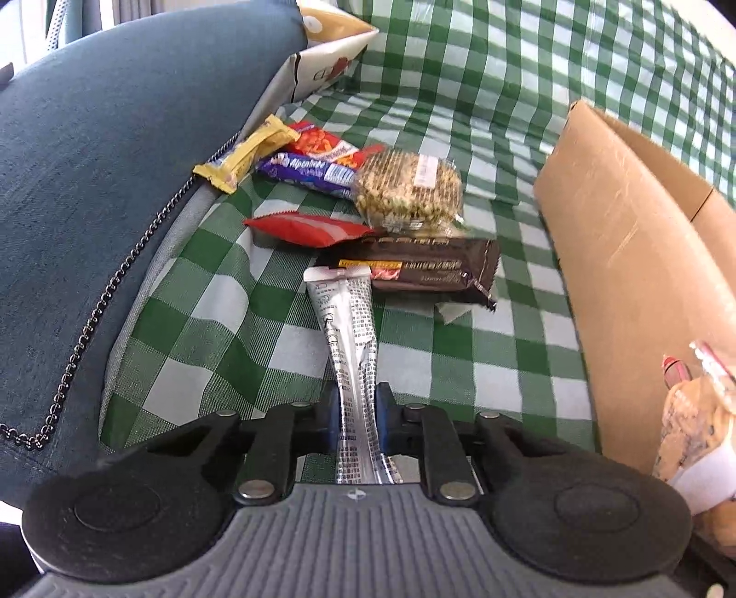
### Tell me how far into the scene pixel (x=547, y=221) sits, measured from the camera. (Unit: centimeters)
~31.9 cm.

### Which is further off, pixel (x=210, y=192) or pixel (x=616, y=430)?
Pixel (x=210, y=192).

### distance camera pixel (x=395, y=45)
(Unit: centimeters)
~39.3 cm.

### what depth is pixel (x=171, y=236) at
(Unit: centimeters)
~21.0 cm.

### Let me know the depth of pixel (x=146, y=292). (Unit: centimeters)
~18.1 cm.

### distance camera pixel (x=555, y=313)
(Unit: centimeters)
~24.7 cm.

